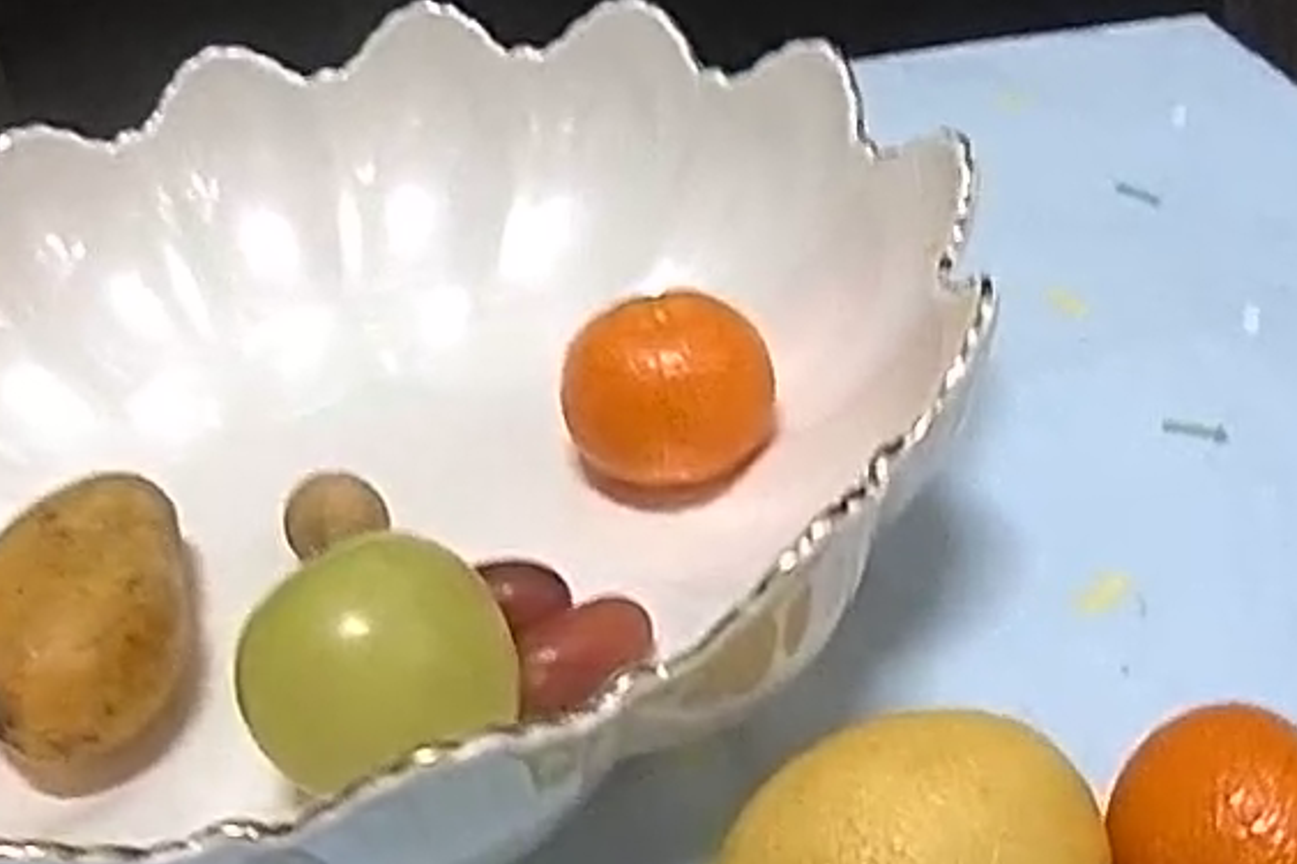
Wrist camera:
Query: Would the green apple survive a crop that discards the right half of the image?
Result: yes
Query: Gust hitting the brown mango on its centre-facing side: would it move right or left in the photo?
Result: left
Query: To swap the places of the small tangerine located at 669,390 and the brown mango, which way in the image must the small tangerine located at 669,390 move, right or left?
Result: left
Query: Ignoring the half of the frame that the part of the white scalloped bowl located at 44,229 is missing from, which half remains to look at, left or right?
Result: left
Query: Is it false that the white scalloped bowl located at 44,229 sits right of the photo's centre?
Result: yes
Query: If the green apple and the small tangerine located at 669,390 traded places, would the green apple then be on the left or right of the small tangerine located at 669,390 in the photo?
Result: right
